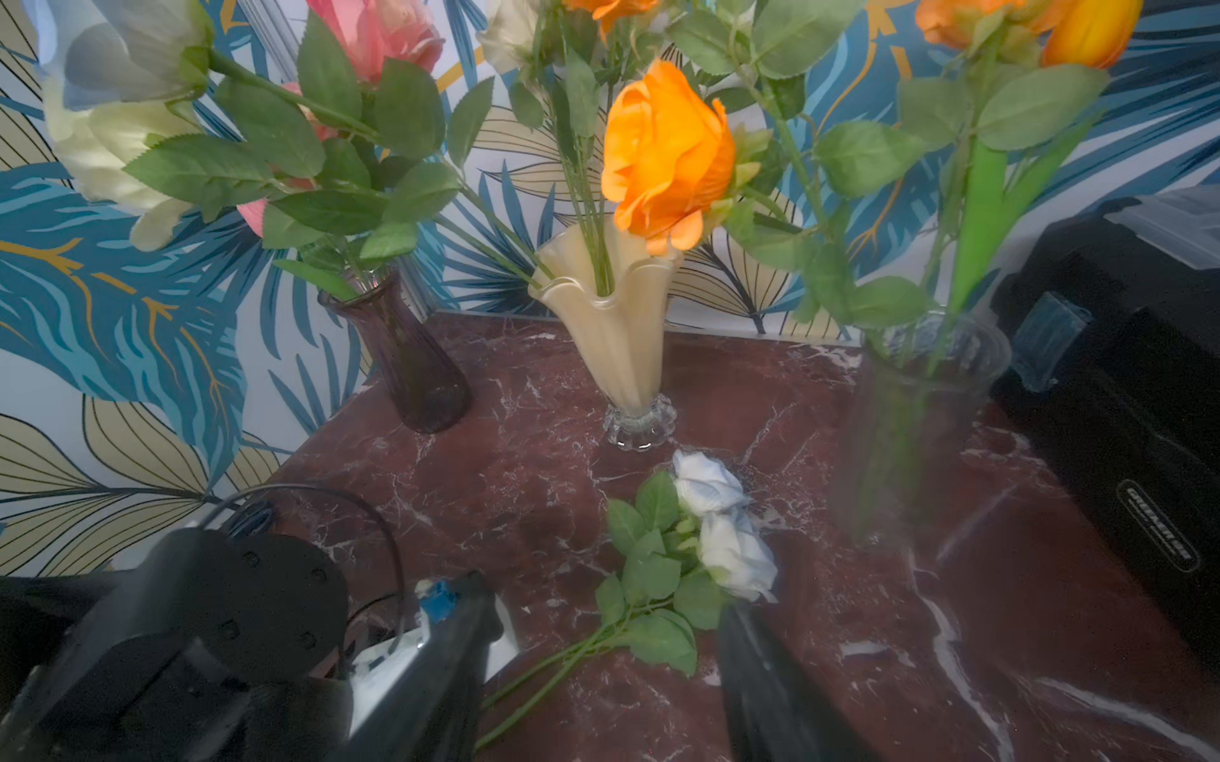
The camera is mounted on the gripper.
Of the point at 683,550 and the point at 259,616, the point at 683,550 is lower.
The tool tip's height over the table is 30.9 centimetres.
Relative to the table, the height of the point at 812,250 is 29.1 centimetres.
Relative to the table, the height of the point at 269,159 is 37.3 centimetres.
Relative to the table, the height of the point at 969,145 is 29.0 centimetres.
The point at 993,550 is 0.0 centimetres above the table.
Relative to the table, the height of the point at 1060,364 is 10.3 centimetres.
